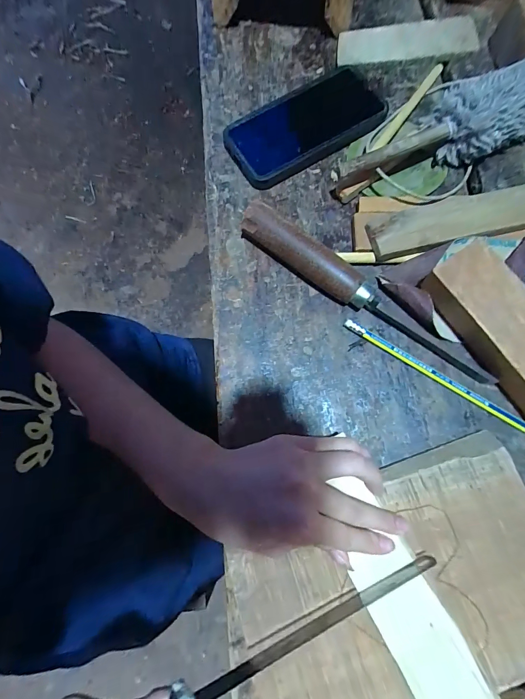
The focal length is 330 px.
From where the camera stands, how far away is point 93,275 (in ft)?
3.59

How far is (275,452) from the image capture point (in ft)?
0.76

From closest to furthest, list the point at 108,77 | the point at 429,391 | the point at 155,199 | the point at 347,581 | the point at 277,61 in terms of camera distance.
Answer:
1. the point at 347,581
2. the point at 429,391
3. the point at 277,61
4. the point at 155,199
5. the point at 108,77

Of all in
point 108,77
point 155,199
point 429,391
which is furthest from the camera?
point 108,77

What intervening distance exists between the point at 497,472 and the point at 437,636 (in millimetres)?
120

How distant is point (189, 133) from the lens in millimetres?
1207

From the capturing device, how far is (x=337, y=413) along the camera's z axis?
0.944 ft

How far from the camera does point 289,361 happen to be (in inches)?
11.86

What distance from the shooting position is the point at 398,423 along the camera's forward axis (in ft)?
0.93

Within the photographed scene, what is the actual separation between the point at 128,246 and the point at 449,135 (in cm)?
101.7

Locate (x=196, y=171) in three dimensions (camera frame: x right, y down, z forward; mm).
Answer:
(-234, -627, 1175)

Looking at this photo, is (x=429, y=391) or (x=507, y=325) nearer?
(x=507, y=325)

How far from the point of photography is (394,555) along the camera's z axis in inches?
9.30

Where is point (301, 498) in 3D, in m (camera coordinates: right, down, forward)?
(0.023, 0.089, 0.198)

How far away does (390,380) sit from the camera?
293 mm

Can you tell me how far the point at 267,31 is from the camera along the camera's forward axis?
39.5 centimetres

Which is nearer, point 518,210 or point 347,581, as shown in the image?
point 347,581

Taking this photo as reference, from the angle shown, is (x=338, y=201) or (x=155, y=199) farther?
(x=155, y=199)

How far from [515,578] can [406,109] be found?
0.43m

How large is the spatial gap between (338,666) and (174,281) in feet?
3.34

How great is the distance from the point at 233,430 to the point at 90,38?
191.6 centimetres

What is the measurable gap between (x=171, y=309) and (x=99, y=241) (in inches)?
13.82

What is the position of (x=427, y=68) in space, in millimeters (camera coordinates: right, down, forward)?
(184, -315, 372)
